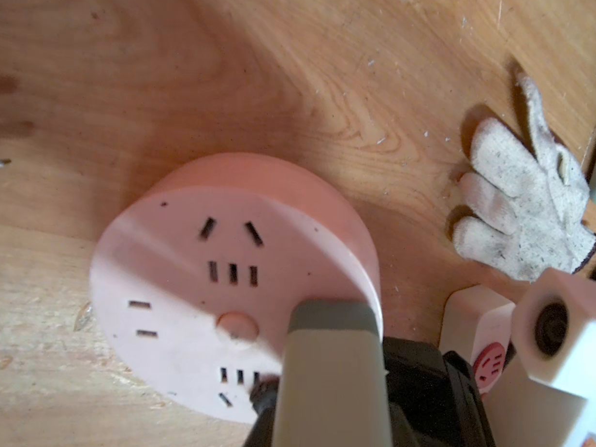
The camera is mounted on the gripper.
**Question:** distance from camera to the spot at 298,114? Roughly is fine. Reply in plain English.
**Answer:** About 15 cm.

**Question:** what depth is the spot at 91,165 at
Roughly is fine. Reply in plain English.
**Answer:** 13 cm or so.

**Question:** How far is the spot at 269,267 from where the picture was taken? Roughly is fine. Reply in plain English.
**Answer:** Somewhere near 10 cm.

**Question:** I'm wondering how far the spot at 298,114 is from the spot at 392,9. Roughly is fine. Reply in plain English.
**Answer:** roughly 7 cm

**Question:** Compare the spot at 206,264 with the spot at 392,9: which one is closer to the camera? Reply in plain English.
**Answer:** The spot at 206,264 is closest.

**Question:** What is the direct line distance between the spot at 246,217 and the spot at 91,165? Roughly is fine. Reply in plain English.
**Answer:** approx 7 cm

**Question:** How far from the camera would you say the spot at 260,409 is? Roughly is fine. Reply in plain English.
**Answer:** It's about 11 cm away.

